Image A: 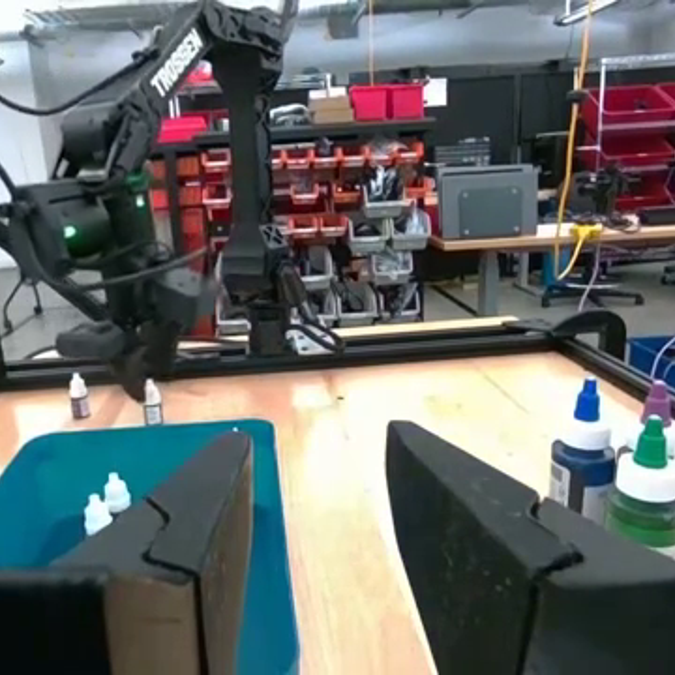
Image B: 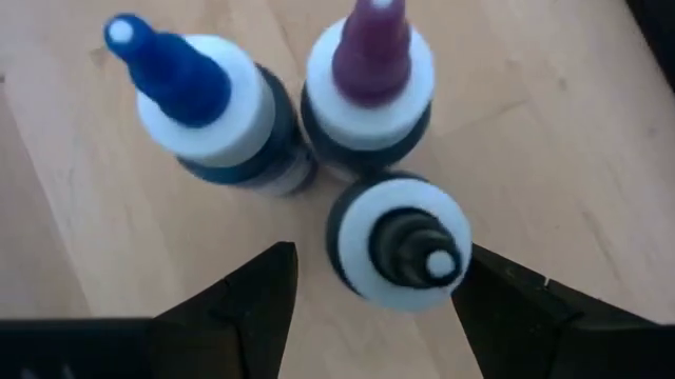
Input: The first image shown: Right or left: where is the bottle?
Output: Right
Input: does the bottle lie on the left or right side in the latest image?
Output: Left
